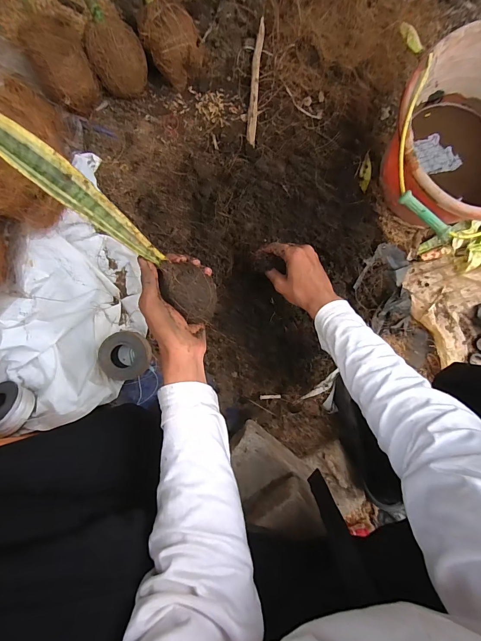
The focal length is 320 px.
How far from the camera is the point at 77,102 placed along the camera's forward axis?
1.681ft

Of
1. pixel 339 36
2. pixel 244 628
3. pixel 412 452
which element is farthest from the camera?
pixel 339 36

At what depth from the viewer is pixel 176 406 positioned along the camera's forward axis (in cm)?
35.9

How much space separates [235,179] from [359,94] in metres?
0.266

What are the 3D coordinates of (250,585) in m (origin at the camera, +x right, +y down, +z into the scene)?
(0.010, 0.262, 0.314)

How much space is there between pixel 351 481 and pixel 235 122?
27.59 inches

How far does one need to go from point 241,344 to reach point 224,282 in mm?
113

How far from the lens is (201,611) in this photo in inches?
10.65

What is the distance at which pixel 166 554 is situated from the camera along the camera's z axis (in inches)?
11.62

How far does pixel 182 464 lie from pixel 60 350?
1.070 ft

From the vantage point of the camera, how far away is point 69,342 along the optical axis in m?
0.547

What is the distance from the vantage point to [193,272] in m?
0.377

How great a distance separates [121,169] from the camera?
57.7 centimetres

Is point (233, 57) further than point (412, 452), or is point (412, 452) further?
point (233, 57)

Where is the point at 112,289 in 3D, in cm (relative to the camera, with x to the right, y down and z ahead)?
(-24.0, -5.8, 59.9)

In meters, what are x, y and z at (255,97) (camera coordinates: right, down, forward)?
(0.026, -0.391, 0.558)

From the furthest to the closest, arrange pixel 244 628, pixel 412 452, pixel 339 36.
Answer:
pixel 339 36, pixel 412 452, pixel 244 628

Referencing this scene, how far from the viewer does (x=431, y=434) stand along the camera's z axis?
1.058ft

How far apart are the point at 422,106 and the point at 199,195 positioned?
0.409 m

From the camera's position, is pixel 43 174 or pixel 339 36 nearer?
pixel 43 174

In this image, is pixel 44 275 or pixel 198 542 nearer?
pixel 198 542

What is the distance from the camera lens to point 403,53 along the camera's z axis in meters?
0.577

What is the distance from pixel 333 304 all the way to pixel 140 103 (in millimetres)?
493
